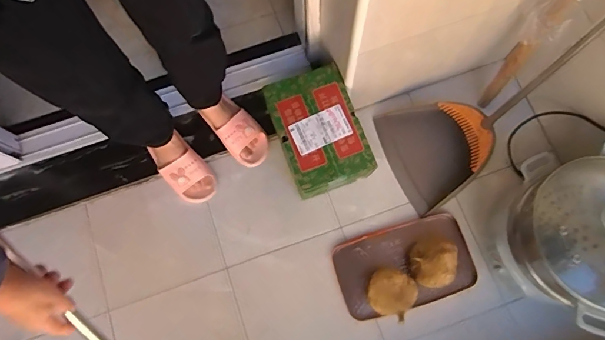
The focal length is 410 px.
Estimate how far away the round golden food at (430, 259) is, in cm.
94.6
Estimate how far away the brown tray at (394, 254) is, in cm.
97.6
